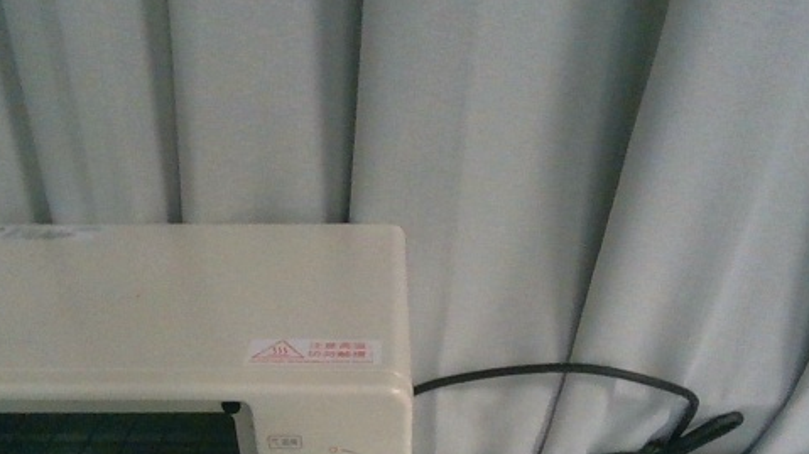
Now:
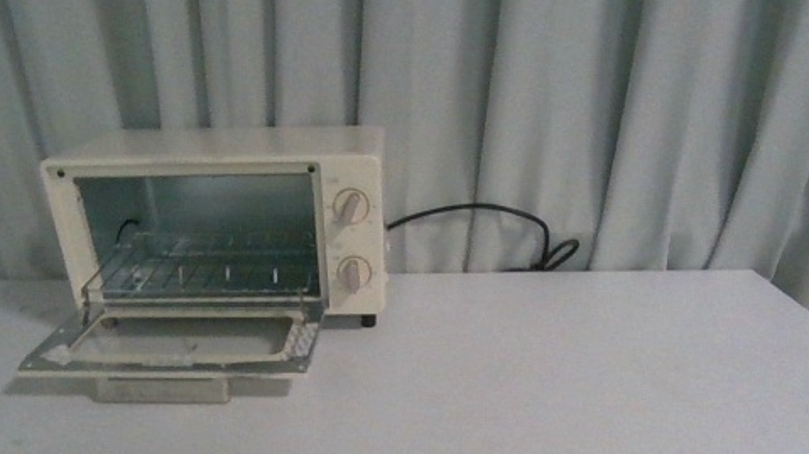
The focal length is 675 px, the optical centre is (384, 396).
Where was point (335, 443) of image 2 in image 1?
out of view
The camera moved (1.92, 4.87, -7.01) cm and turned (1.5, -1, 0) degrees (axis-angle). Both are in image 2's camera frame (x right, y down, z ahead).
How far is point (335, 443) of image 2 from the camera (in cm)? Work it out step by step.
Same point in image 1: out of view, so can't triangulate
Estimated depth ≈ 57.9 cm
